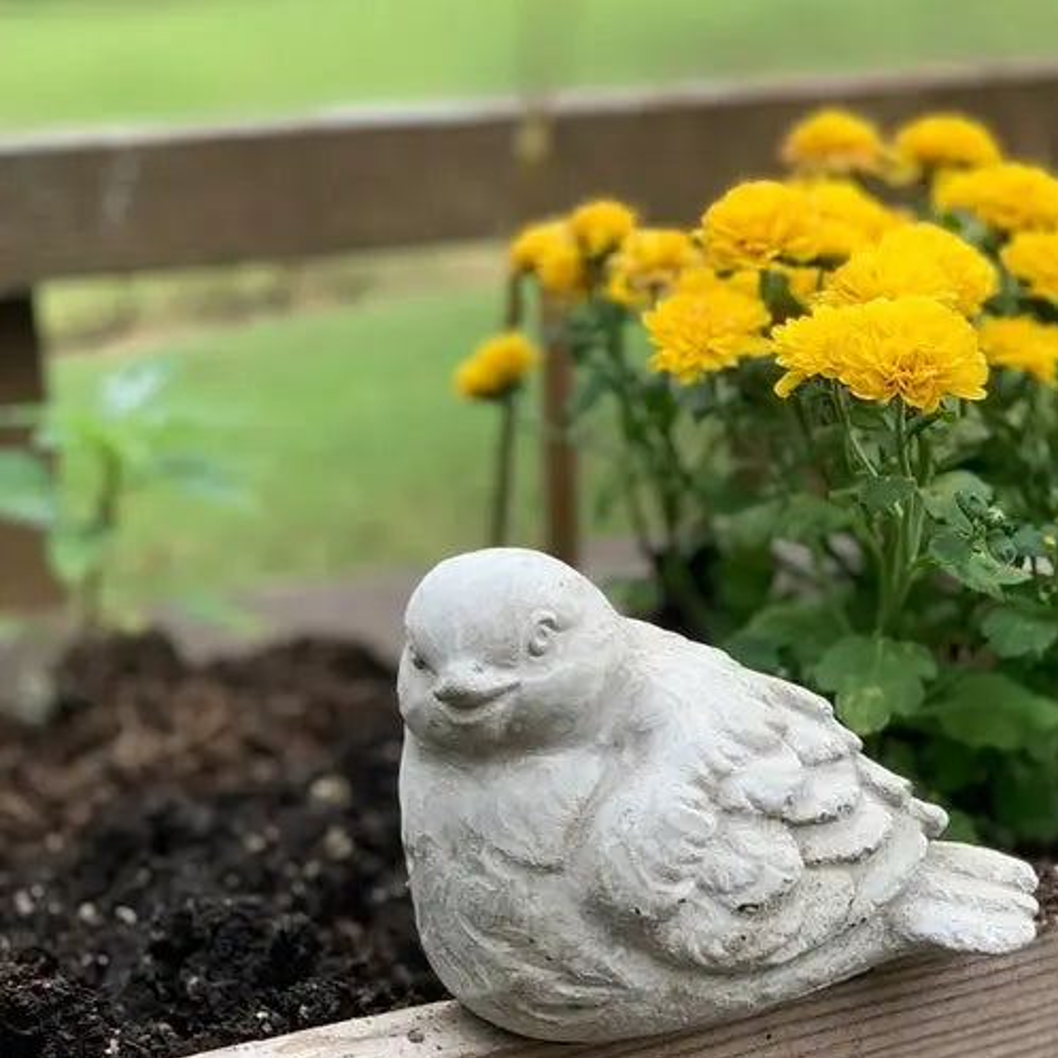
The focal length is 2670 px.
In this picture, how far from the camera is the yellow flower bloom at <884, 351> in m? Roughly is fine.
about 0.67 m
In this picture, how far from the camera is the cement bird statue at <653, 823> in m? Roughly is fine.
about 0.66 m
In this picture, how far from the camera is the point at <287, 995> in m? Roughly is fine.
about 0.74 m
